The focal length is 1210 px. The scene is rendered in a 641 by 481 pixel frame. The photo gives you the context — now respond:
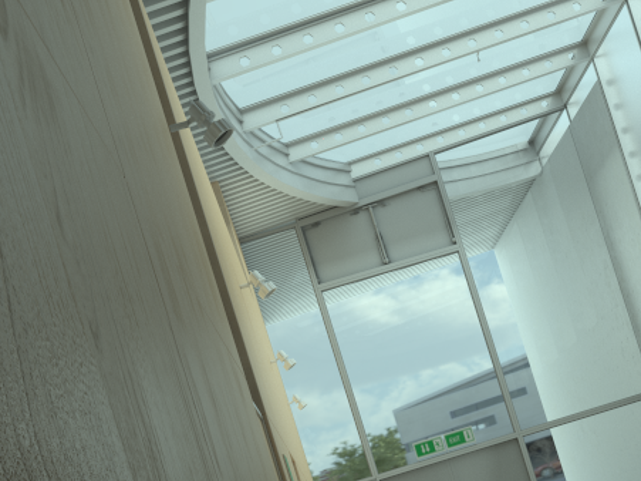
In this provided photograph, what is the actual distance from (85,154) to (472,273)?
588 inches

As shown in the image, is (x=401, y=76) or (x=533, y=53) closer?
(x=401, y=76)

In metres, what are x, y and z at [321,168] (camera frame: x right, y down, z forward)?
(0.04, -0.86, 15.87)

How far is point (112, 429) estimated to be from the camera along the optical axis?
1015 millimetres

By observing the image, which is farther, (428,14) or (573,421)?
(573,421)

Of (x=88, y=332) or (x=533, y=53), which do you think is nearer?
(x=88, y=332)

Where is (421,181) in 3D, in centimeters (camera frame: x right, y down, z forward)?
(136, -75, 1652)

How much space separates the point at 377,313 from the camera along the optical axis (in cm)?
1613

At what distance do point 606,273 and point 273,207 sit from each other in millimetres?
4540

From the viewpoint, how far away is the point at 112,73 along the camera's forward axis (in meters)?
2.44

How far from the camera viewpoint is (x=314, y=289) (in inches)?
637

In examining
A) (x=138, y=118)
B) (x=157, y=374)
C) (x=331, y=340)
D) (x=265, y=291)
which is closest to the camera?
(x=157, y=374)

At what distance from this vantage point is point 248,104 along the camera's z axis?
13100 mm

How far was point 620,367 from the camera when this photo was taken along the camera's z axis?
52.1 ft

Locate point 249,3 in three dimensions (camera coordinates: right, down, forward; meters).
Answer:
(-0.56, -1.91, 10.79)

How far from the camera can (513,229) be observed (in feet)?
53.7

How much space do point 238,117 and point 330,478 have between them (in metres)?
5.10

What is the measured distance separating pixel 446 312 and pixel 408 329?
0.56 meters

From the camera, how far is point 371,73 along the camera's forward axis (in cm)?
1329

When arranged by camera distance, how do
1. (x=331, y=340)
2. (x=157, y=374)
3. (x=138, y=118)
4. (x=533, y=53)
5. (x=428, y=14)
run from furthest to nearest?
1. (x=331, y=340)
2. (x=533, y=53)
3. (x=428, y=14)
4. (x=138, y=118)
5. (x=157, y=374)

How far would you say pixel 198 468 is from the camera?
62.7 inches

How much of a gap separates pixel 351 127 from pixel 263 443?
11.2 m

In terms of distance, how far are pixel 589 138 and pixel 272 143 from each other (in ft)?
14.2
